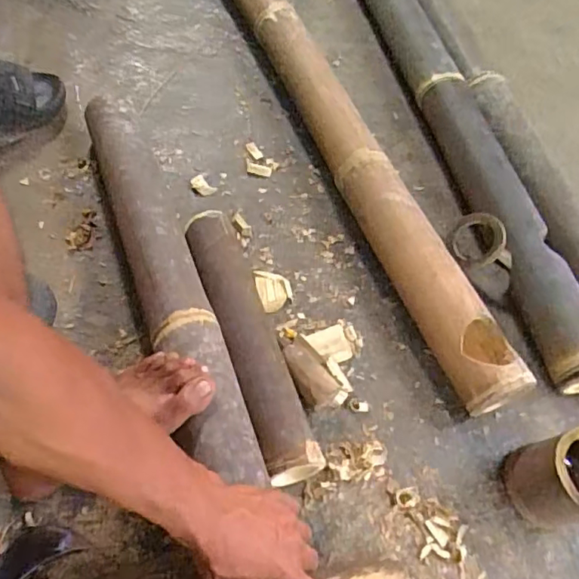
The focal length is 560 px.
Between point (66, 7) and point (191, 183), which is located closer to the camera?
point (191, 183)

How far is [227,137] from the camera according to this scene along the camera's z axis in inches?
36.78

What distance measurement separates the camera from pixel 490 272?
0.807 meters

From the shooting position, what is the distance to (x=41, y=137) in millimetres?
830

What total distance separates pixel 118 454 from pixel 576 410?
58.4cm

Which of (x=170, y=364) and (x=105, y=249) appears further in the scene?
(x=105, y=249)

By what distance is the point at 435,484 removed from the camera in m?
0.663

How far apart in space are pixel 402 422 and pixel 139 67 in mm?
752

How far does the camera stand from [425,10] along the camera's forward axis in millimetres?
1107

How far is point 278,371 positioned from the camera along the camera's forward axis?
63.9 cm

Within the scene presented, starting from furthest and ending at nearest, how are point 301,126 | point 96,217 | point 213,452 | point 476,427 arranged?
point 301,126
point 96,217
point 476,427
point 213,452

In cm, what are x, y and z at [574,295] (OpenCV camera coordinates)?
(37.0, 0.7, 76.1)

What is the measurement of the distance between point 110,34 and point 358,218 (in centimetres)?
63.6

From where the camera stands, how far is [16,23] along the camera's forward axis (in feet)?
3.275

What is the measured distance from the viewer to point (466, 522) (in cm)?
64.5

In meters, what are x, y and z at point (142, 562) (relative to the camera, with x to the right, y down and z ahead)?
(-0.155, 0.286, 0.580)

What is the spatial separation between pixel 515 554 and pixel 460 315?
27.1 cm

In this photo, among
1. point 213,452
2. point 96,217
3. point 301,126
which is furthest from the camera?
point 301,126

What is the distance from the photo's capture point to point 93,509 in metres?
0.596

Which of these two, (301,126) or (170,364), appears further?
(301,126)

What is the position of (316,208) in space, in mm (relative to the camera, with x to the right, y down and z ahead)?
(41, -126, 876)

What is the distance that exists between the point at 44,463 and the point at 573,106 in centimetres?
107.6

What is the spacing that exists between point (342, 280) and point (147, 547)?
419 millimetres
